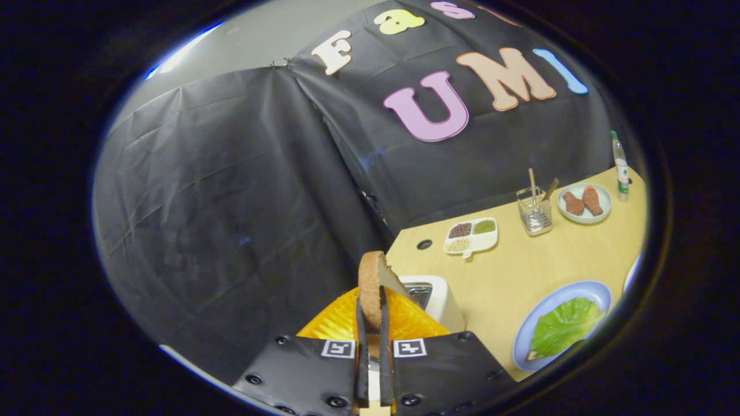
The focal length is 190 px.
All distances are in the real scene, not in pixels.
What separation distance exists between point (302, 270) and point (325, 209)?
30.1cm

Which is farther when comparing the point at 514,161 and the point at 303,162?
the point at 303,162

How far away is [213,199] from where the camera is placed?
0.47m

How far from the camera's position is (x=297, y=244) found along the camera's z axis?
0.65 m

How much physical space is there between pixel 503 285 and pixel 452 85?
2.572 ft

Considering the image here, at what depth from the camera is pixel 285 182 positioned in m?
0.67

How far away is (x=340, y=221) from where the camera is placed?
2.619 ft

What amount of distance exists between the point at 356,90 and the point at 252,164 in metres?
0.61

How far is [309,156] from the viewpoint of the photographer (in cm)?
76.1

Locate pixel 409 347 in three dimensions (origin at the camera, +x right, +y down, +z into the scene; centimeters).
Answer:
(1.5, 6.6, 6.2)

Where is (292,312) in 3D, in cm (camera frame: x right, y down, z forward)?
(-29.2, 39.5, 54.4)

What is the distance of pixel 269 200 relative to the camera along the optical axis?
61.6 cm

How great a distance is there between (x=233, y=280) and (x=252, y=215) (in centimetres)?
26.5

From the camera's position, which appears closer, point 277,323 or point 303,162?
point 277,323

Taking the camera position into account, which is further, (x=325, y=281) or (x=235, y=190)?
(x=325, y=281)

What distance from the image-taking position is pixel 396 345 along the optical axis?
64 millimetres

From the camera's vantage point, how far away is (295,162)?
713mm
